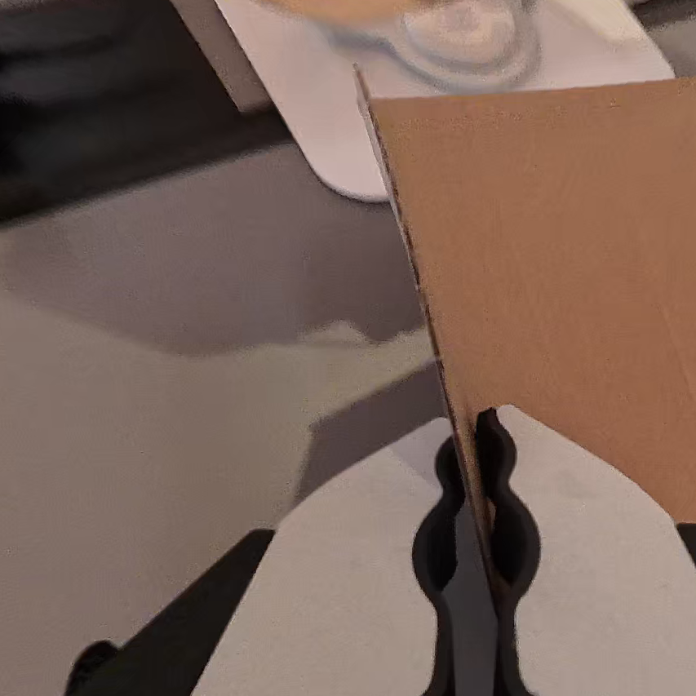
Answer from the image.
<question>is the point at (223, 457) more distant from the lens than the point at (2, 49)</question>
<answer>Nope</answer>
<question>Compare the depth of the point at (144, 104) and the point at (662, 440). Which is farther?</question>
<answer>The point at (144, 104)</answer>
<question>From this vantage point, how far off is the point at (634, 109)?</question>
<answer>Roughly 0.226 metres</answer>
